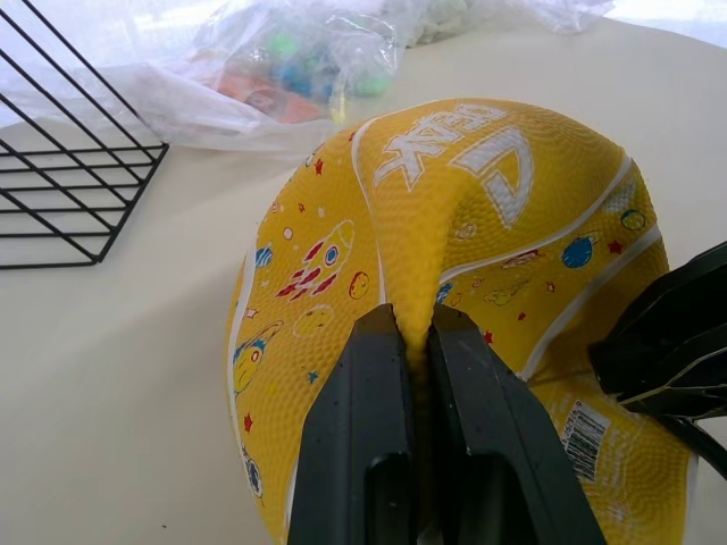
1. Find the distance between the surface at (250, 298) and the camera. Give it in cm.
I'd say 15.4 cm.
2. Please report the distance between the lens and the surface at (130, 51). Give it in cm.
52.1 cm from the camera.
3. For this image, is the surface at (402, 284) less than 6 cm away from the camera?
No.
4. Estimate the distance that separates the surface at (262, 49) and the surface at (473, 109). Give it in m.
Around 0.398 m.
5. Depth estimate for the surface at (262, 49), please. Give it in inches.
It's 17.4 in away.
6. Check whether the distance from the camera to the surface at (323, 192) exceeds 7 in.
No.
